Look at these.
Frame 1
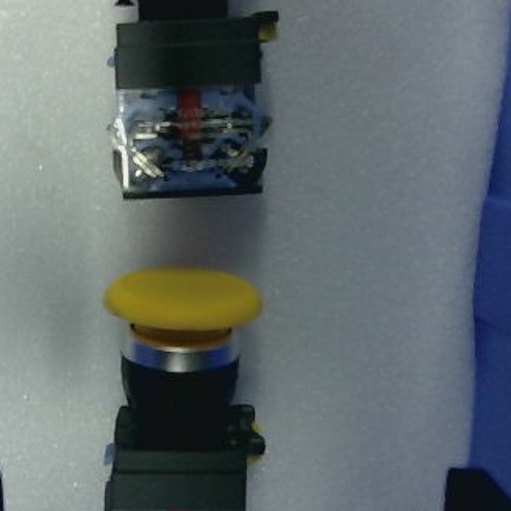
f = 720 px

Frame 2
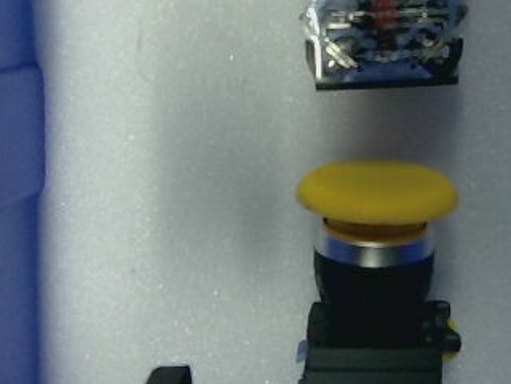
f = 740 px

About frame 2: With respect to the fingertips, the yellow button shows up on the left side of the frame.
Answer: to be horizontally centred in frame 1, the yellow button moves right.
